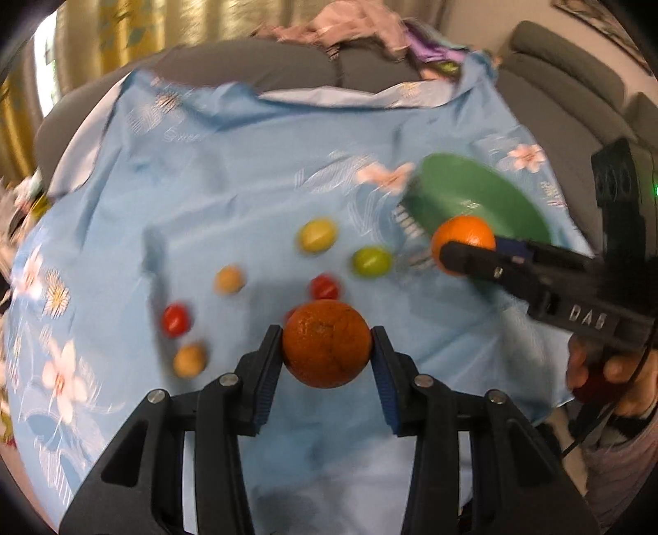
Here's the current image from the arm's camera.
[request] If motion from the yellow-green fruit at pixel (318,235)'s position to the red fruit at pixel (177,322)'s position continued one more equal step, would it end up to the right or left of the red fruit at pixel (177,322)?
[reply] Left.
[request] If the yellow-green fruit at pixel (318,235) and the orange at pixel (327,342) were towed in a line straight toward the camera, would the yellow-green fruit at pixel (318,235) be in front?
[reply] No.
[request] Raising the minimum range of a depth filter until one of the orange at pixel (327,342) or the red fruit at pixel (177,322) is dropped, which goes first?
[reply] The orange.
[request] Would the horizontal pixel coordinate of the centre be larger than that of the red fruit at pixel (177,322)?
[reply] Yes.
